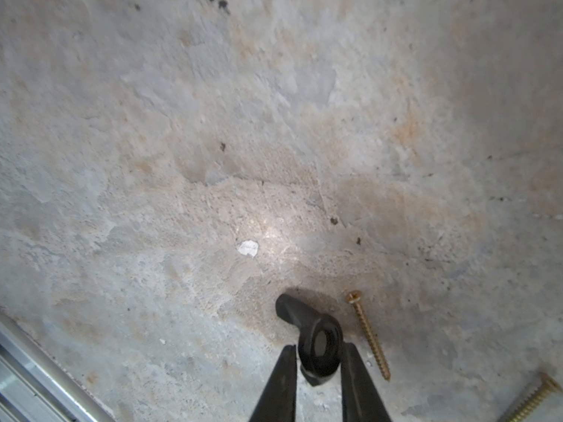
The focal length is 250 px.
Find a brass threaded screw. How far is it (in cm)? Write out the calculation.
Location: (354, 295)
Opposite edges: (351, 291), (382, 375)
Apparent size = sqrt((382 - 351)^2 + (375 - 291)^2) = 90 px
True size: about 3.8 cm
Distance from the camera = focal length * true size / apparent size = 250 * 3.8 / 90 = 10.6 cm
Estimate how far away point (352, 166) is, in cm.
9.3
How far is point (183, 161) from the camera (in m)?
0.103
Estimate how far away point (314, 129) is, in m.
0.092
